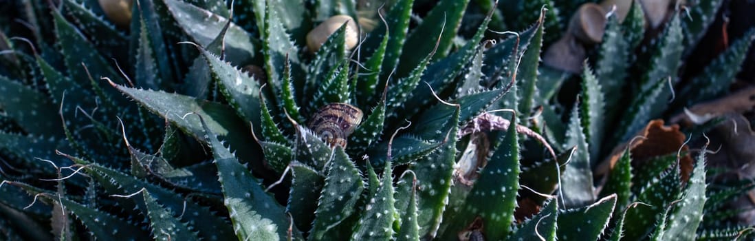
Edge to edge, the snail shell near x=336, y=122 spans 2.3 centimeters.
The snail shell near x=336, y=122 sits 47.2 centimeters from the camera.
The real-world distance between the dry curled leaf near x=500, y=125 and the snail shell near x=336, y=122 is approximately 8.5 centimeters.
